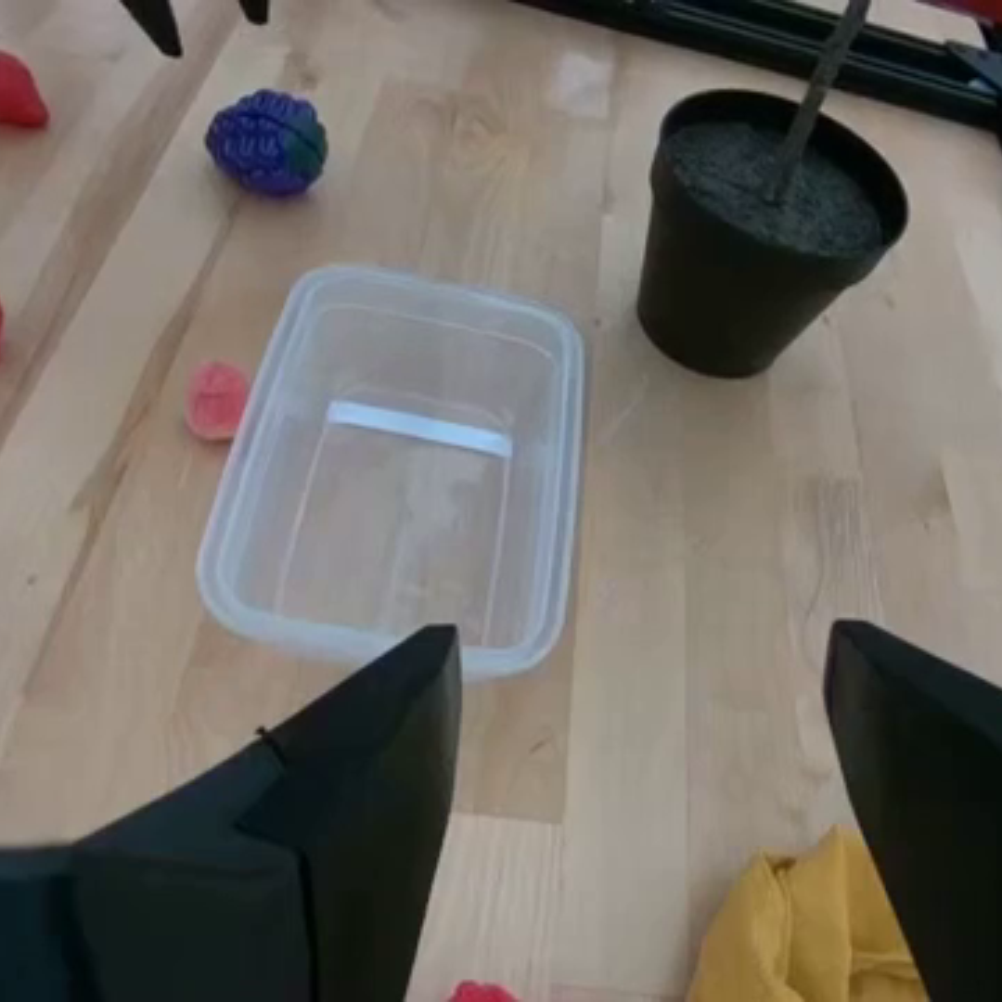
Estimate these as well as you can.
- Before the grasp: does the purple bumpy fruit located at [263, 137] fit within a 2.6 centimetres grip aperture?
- no
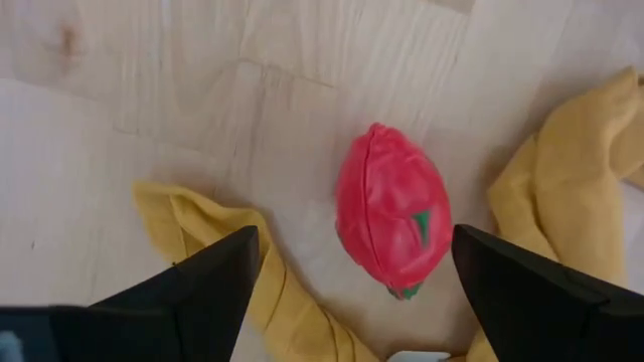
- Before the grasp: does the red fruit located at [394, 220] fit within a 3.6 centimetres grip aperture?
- no
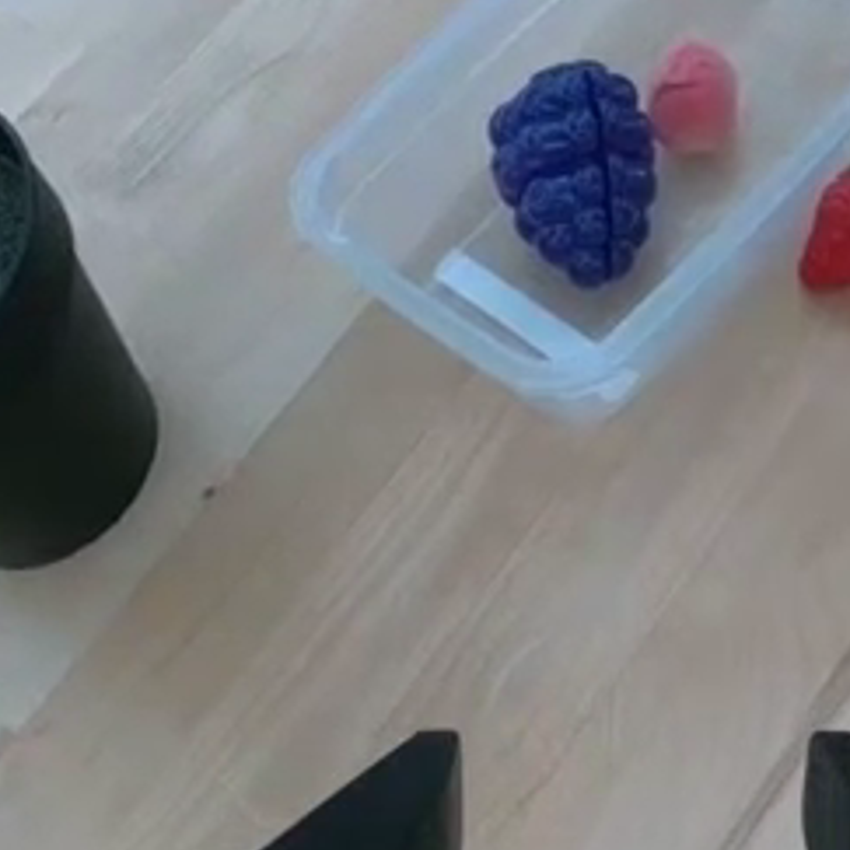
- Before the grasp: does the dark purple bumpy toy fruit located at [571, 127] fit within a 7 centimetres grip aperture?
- yes
